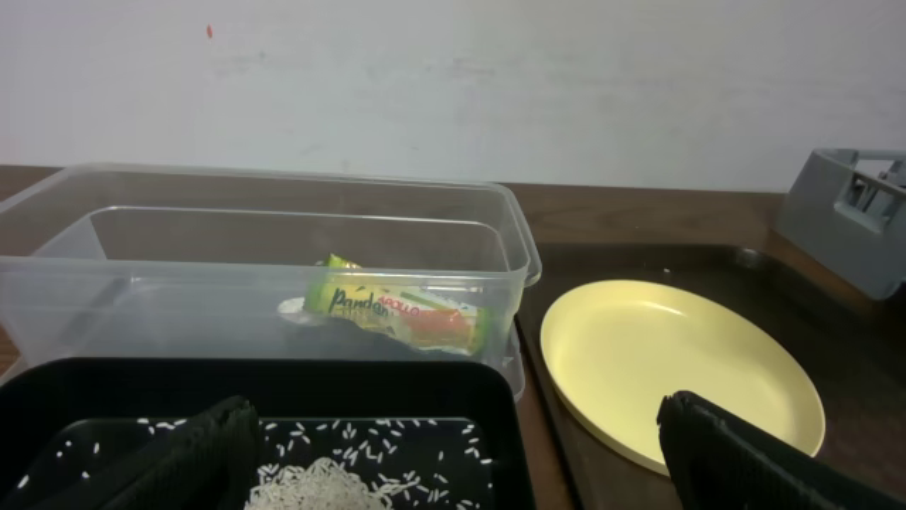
Prompt: Does reaching the brown serving tray seen at (851, 359) mean moving the hand left or right? Format: JSON
Response: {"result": "right"}

Prompt: Does reaching the black tray seen at (77, 401) mean moving the hand left or right? Format: JSON
Response: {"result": "left"}

